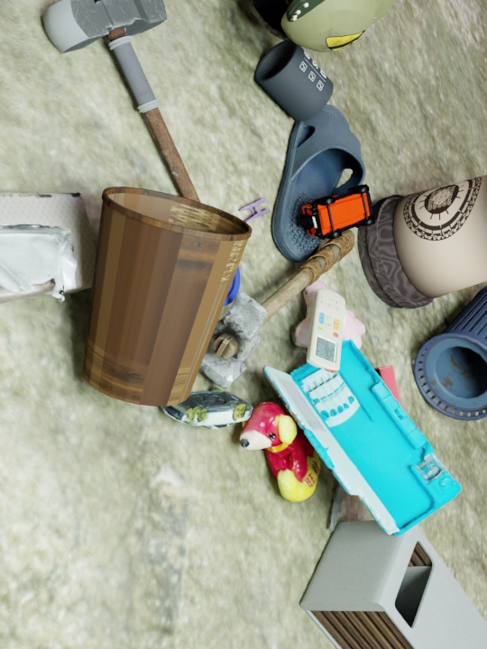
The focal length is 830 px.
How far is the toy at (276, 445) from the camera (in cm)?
93.7
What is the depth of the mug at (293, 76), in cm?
108.7
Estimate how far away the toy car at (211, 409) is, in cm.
85.8
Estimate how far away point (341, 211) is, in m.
1.002
